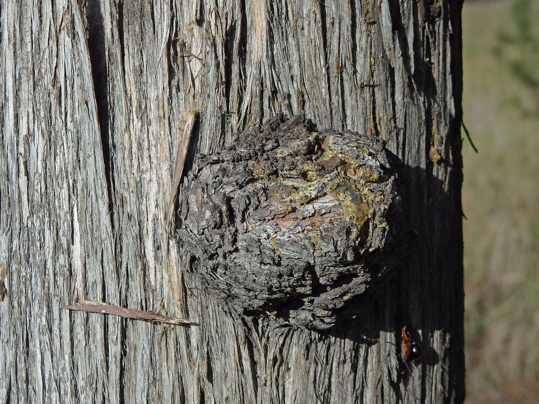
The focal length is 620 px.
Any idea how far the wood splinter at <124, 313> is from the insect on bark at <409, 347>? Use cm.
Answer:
9.6
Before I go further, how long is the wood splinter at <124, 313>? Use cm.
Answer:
4.4
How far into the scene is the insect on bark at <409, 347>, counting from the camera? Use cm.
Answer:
21.1
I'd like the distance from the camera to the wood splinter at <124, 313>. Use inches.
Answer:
7.9
